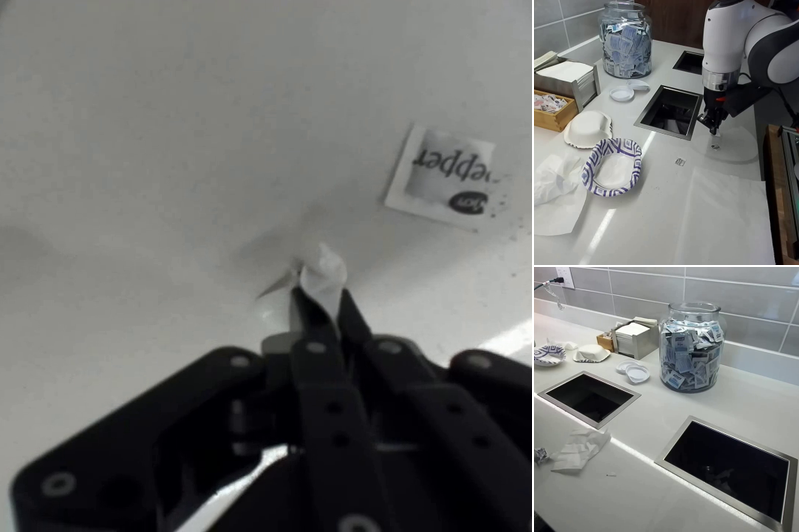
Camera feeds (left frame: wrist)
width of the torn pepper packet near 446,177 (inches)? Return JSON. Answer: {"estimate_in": 1.2}
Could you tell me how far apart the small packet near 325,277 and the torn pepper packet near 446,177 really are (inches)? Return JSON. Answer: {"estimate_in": 1.8}
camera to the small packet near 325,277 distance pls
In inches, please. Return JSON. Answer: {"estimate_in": 6.9}
